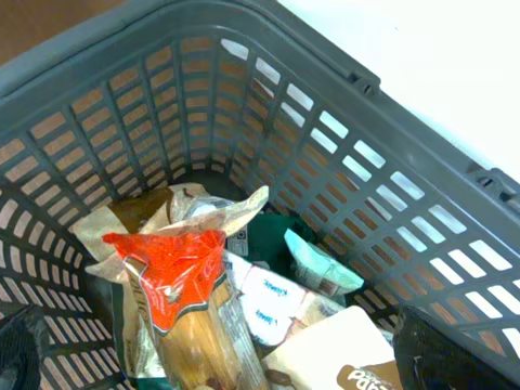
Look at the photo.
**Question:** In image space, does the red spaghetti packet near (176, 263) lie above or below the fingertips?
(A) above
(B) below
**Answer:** A

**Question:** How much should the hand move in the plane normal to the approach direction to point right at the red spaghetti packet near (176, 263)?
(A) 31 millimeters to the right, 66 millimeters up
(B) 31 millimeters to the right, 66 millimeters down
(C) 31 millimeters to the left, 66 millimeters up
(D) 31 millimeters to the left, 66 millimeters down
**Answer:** D

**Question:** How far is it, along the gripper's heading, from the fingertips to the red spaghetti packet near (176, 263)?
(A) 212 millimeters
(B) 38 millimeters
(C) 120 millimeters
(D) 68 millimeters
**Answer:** C

